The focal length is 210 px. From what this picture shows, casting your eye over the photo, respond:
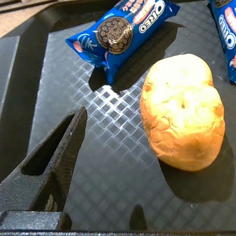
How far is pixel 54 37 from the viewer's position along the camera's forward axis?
272 mm

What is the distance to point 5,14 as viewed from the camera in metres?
0.316

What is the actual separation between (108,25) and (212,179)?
0.167 metres

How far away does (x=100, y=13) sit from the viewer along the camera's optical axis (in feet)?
0.902

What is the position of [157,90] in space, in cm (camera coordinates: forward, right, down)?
(14.7, 2.8, -2.0)

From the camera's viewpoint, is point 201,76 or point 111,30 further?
point 111,30

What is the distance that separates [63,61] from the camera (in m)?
0.253

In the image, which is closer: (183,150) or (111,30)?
(183,150)

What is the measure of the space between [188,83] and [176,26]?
12.7cm

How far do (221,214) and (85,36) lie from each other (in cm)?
19.4

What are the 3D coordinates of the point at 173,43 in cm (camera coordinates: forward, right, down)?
(23.0, 6.2, -8.4)

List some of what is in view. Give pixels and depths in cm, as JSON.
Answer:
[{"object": "bread roll", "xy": [183, 111], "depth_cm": 13.5}]

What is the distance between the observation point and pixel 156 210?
0.549 ft

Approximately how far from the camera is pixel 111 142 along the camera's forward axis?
0.656 ft

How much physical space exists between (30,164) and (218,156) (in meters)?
0.148

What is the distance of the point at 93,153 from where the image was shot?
0.655ft

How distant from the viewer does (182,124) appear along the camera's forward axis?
0.132 m
